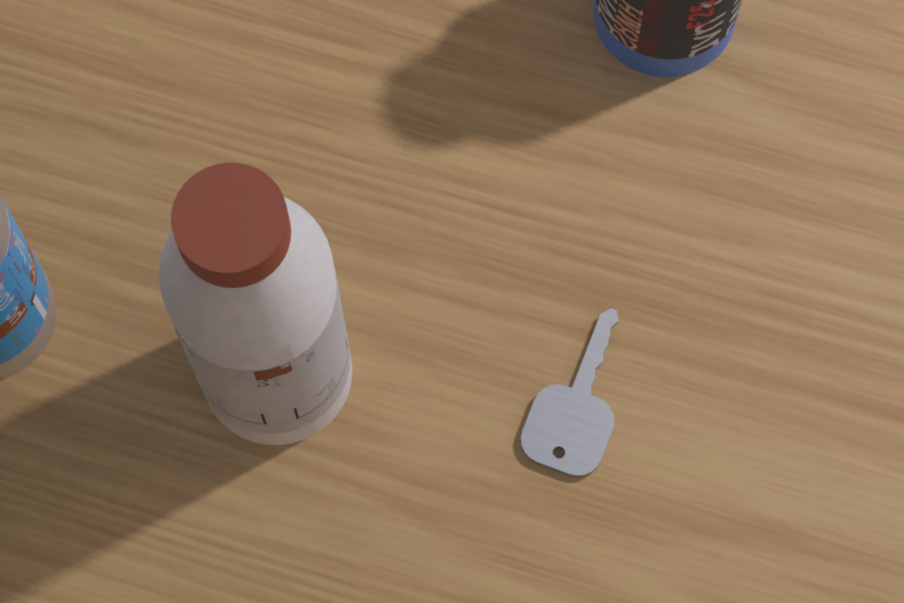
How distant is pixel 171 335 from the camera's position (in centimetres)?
72.4

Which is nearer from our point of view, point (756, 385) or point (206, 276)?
point (206, 276)

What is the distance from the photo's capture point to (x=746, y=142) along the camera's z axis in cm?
74.2

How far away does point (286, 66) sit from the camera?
75.1 centimetres

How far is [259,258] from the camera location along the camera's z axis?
0.574 meters

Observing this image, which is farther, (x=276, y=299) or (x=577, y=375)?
(x=577, y=375)

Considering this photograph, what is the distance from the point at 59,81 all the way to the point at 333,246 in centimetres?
10.9

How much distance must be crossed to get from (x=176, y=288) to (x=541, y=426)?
0.152 m

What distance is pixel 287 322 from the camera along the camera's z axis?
608mm

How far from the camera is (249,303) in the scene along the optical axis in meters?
0.596

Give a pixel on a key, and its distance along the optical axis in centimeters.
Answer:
(573, 415), 71.1 centimeters

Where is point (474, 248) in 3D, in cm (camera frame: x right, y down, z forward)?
(0.7, -1.7, 73.2)

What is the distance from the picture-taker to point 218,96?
748 mm

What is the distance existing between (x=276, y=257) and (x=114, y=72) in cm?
19.6

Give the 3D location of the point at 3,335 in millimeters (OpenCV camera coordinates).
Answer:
(-137, 10, 685)

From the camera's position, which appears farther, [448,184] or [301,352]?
[448,184]

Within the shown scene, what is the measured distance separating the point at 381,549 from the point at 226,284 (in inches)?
5.89

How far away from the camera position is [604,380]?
718mm
